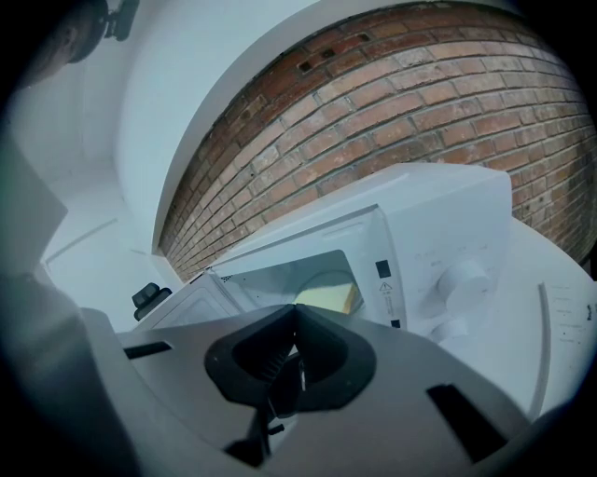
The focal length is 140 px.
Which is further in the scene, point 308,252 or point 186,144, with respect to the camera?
point 186,144

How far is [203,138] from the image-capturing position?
47.2 centimetres

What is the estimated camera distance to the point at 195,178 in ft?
1.968

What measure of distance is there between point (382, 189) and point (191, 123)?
0.569m

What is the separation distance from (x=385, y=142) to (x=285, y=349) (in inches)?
17.61

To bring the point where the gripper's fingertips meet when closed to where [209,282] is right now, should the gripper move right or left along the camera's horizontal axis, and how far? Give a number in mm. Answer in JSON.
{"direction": "left", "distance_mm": 190}

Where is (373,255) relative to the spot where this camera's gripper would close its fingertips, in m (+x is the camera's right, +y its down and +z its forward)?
(0.079, -0.034, 0.020)

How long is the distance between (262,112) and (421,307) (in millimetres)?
576

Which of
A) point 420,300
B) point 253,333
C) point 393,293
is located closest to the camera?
point 253,333

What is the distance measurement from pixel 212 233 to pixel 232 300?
0.575m

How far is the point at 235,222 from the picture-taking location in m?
0.614

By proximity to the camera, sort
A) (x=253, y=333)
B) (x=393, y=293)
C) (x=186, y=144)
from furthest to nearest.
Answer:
(x=186, y=144) > (x=393, y=293) > (x=253, y=333)

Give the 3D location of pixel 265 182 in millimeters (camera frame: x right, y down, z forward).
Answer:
(-117, -189, 467)

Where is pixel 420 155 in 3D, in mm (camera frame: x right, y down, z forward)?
(310, -208, 266)

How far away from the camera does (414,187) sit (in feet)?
0.301

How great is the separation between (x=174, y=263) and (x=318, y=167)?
1943mm

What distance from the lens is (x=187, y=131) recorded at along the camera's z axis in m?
0.336

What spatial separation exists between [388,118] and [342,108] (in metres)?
0.121

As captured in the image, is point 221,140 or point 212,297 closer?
point 212,297

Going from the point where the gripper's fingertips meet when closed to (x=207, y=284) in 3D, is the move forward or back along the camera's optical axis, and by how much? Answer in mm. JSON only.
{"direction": "forward", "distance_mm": 163}

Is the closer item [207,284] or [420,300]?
[420,300]

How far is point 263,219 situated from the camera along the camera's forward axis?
54.3 centimetres

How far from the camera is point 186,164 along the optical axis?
1.670ft

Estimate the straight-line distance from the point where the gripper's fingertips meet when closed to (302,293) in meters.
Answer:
0.306

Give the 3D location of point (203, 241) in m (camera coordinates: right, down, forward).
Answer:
(-0.621, 0.035, 0.822)

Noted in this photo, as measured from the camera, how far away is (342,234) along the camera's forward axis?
12.9 centimetres

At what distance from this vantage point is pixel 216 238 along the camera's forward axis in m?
0.735
